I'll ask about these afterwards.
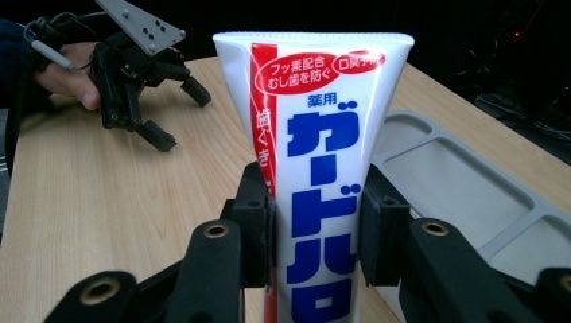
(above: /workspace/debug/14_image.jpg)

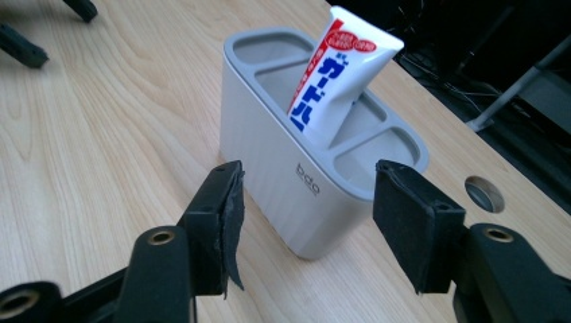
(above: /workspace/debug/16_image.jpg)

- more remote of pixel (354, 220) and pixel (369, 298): pixel (369, 298)
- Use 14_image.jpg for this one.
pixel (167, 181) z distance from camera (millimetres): 313
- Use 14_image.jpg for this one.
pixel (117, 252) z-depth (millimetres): 254
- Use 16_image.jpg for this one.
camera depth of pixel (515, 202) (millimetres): 342
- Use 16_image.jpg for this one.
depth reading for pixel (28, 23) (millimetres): 324
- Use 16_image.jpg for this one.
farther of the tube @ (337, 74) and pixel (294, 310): pixel (294, 310)
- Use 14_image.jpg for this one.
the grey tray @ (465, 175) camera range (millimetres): 208
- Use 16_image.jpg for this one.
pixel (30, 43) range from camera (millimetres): 270
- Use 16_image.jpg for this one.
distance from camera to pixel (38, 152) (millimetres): 240
